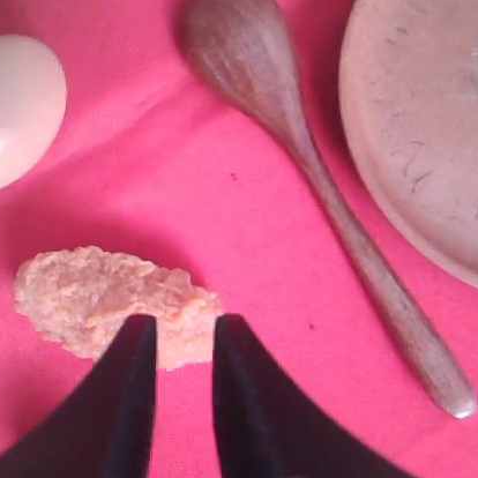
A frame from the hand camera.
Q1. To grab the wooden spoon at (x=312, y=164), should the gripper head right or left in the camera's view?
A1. Right.

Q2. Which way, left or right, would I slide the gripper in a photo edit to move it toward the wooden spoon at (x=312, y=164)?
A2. Right.

